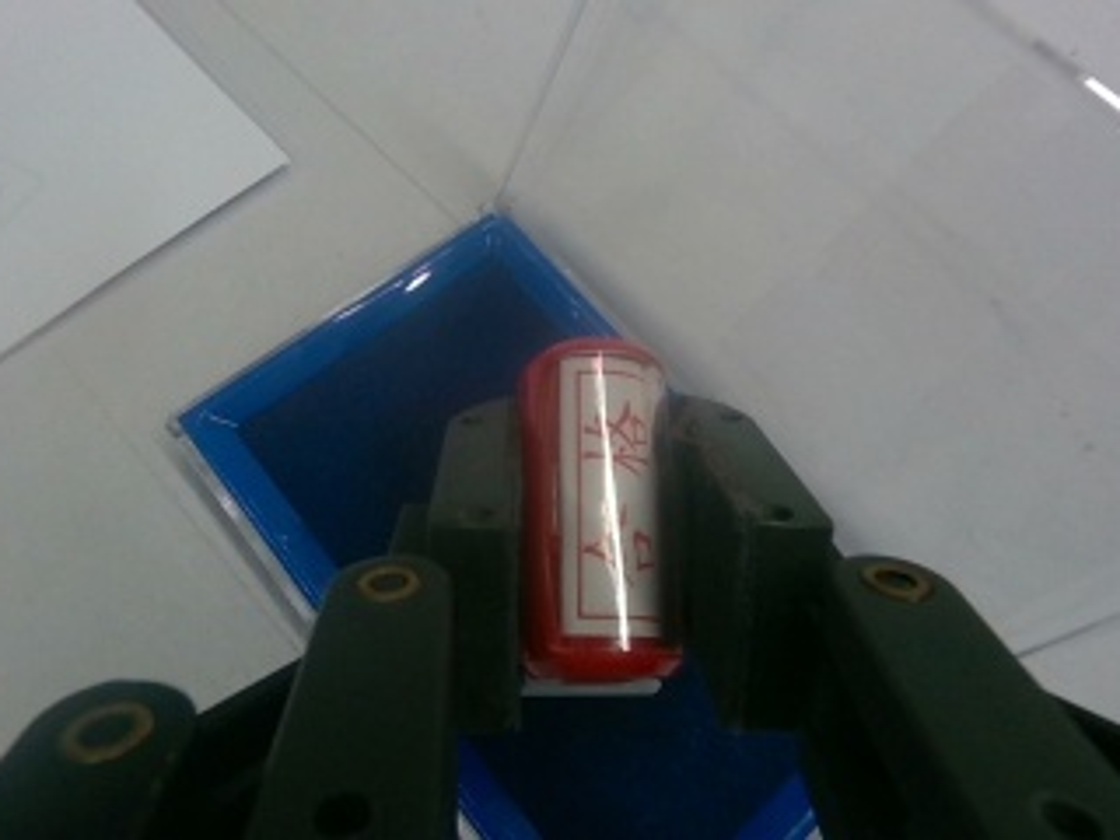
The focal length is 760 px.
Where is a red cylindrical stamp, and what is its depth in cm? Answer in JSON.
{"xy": [593, 390], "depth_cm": 9.4}
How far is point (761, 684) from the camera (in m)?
0.075
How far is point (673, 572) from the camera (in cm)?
8.9
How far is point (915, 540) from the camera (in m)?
0.168
